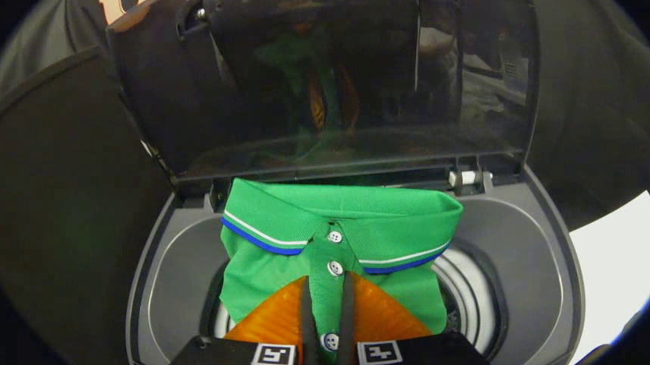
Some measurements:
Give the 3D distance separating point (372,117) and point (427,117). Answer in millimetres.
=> Close to 43 millimetres.
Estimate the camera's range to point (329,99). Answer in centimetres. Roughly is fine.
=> Approximately 18 centimetres.
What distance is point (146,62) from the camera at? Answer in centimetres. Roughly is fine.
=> 15 centimetres or so.
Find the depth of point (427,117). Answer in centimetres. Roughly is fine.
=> 17 centimetres, roughly.
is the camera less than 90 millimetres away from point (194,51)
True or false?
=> False.
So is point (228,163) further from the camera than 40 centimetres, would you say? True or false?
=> False.
